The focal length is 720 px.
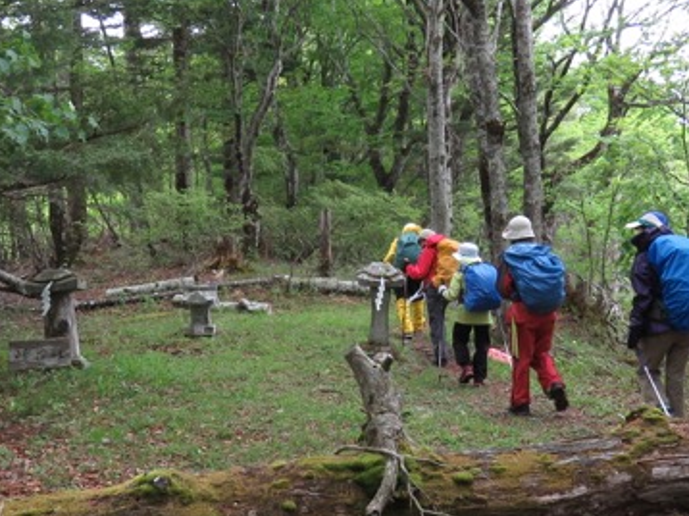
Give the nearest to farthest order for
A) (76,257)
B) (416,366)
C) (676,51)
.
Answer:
(416,366) → (676,51) → (76,257)

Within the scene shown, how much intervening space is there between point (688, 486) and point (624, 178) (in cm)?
1190

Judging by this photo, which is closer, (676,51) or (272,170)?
(676,51)

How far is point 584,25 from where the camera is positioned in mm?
17067

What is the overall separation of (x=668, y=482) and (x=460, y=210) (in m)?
15.8

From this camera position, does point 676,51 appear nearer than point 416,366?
No

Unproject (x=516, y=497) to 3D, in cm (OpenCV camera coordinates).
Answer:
(115, 157, 462)

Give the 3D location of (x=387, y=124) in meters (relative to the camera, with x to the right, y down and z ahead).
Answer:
(1.41, -4.06, 21.68)

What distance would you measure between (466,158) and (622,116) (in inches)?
197

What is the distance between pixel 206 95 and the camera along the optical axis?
18.9 m

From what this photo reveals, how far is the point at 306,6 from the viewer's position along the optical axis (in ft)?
62.9

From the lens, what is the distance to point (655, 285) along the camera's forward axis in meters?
6.30

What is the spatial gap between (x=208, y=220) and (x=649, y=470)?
13.5m

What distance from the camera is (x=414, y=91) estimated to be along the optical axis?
20.5 m

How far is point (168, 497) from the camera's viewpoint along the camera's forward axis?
14.7ft

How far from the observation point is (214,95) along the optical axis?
62.8ft

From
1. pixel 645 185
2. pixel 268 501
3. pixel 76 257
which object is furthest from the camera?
pixel 76 257

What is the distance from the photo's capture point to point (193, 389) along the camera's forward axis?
9.31 metres

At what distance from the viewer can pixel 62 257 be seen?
20.3 m

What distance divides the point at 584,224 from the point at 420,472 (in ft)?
49.7

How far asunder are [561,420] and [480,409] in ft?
3.12

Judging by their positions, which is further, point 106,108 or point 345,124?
point 345,124

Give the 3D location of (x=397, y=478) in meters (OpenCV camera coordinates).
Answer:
(0.35, 1.37, 4.48)
